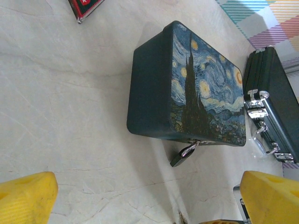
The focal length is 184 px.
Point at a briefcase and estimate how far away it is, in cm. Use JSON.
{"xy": [271, 98], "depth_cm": 41.9}
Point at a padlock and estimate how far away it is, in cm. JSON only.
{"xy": [183, 156], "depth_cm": 25.0}
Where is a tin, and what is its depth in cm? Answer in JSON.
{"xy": [205, 93], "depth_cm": 22.2}
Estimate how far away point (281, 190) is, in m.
0.069
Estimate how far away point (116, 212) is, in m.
0.205
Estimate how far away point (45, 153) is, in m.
0.169
